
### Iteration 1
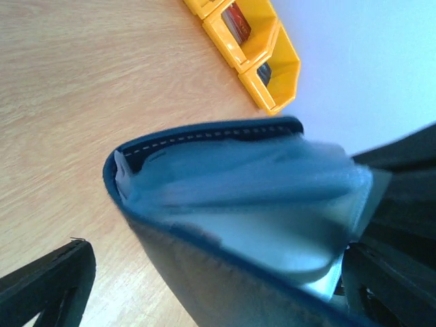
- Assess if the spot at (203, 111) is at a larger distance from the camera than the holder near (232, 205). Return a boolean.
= true
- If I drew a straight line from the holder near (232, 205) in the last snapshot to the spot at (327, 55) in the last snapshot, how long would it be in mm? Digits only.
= 663
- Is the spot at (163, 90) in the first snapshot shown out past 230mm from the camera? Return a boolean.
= true

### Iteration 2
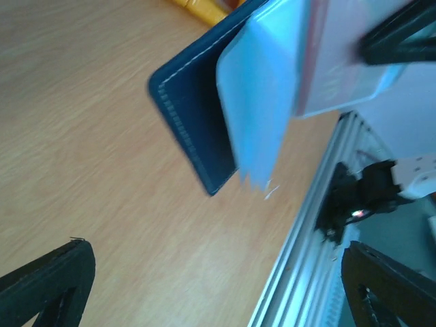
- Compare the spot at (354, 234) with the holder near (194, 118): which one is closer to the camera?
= holder near (194, 118)

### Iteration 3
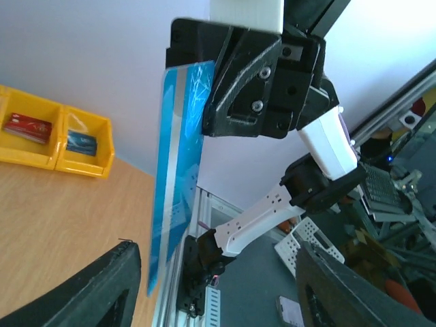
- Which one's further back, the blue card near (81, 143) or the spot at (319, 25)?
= blue card near (81, 143)
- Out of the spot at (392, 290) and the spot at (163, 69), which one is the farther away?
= spot at (392, 290)

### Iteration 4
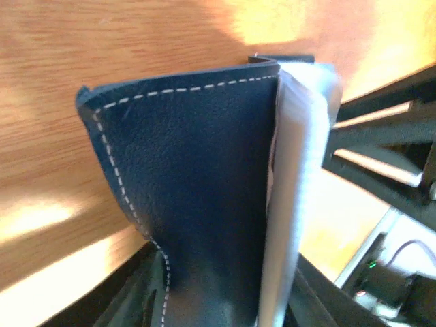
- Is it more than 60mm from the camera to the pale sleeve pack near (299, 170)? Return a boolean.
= true
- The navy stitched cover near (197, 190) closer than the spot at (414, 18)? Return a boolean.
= true
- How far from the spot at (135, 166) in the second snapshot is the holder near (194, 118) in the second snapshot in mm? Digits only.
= 301
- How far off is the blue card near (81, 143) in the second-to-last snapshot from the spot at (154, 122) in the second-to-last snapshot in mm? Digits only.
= 206
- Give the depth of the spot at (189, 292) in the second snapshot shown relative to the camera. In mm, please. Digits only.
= 364
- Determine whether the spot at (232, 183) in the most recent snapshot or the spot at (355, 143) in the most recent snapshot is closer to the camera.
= spot at (232, 183) in the most recent snapshot
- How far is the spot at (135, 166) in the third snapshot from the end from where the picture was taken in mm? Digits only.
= 383
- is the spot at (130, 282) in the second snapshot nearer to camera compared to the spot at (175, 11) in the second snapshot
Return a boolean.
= true
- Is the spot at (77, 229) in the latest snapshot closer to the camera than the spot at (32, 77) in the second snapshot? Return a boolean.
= true
